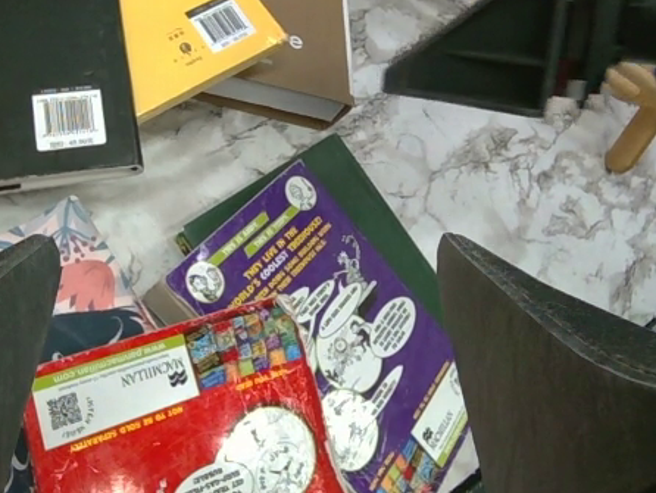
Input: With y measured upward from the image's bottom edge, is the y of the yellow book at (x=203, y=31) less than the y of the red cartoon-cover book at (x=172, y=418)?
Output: no
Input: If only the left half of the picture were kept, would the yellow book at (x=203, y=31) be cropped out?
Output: no
